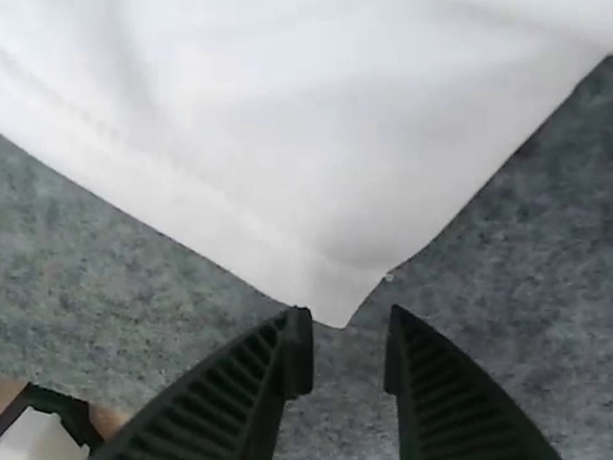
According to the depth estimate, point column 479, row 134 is 4.2 inches from the camera.
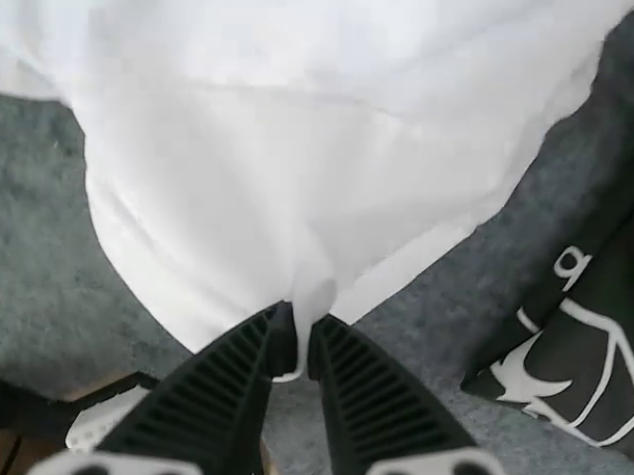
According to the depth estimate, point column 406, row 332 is 9.0 inches from the camera.
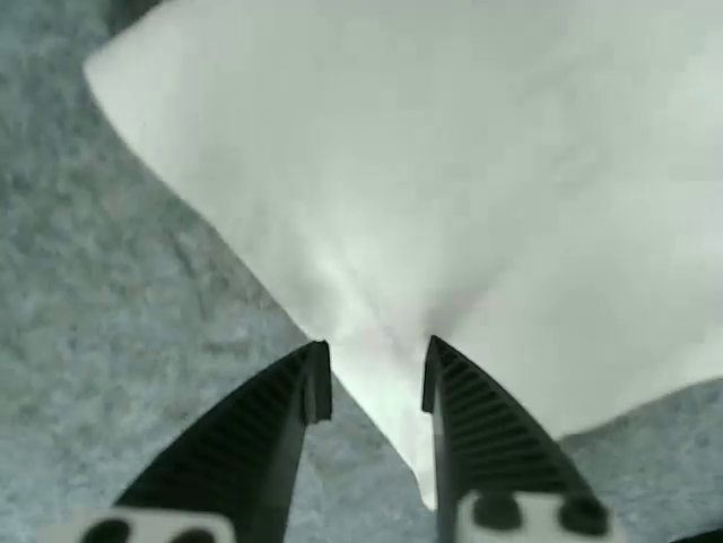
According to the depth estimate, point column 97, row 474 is 7.4 inches from the camera.
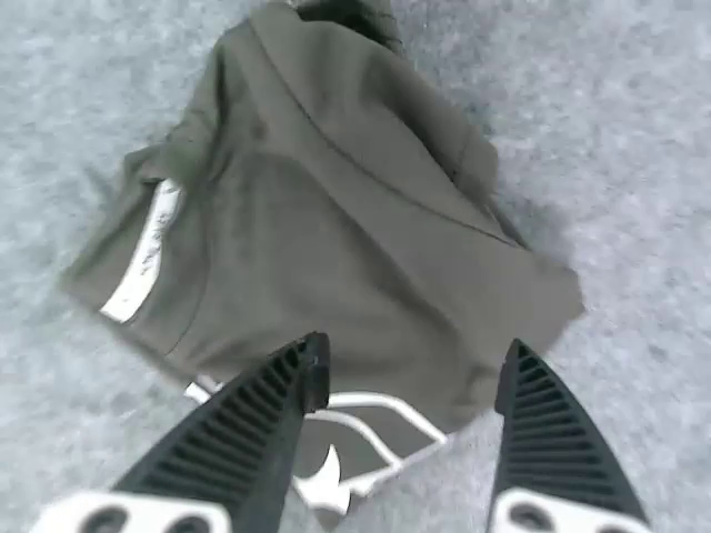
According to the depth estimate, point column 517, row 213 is 7.9 inches from the camera.
